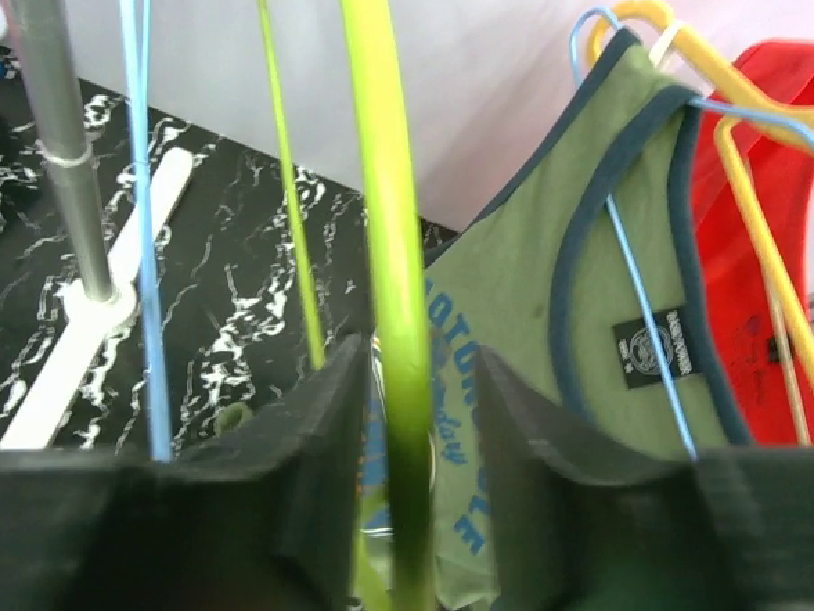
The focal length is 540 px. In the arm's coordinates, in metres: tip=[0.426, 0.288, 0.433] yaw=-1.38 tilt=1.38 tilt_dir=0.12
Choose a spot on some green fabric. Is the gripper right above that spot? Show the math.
Green fabric: at (490, 281)
Where the gripper would land: (260, 509)
Gap right in the image ~ 0.124 m
Gap up in the image ~ 0.139 m
Image right, in the arm's axes = (cos(yaw), sin(yaw)) = (cos(-1.38), sin(-1.38)) = (0.190, -0.982)
Image up, in the arm's axes = (-sin(yaw), cos(yaw)) = (0.982, 0.190)
Move = gap right * image right + gap up * image up = 0.124 * (0.190, -0.982) + 0.139 * (0.982, 0.190) = (0.160, -0.095) m
Goal = tip + move = (0.426, 0.288) + (0.160, -0.095) = (0.586, 0.193) m
Distance to move = sqrt(0.160**2 + (-0.095)**2) = 0.186 m
Lined up (within 0.02 m)? 0.186 >= 0.02, so no
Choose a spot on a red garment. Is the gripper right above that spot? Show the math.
Red garment: at (798, 74)
Where the gripper would land: (260, 509)
Gap right in the image ~ 0.251 m
Gap up in the image ~ 0.216 m
Image right, in the arm's axes = (cos(yaw), sin(yaw)) = (cos(-1.38), sin(-1.38)) = (0.190, -0.982)
Image up, in the arm's axes = (-sin(yaw), cos(yaw)) = (0.982, 0.190)
Move = gap right * image right + gap up * image up = 0.251 * (0.190, -0.982) + 0.216 * (0.982, 0.190) = (0.260, -0.205) m
Goal = tip + move = (0.426, 0.288) + (0.260, -0.205) = (0.686, 0.083) m
Distance to move = sqrt(0.260**2 + (-0.205)**2) = 0.331 m
Lined up (within 0.02 m)? 0.331 >= 0.02, so no
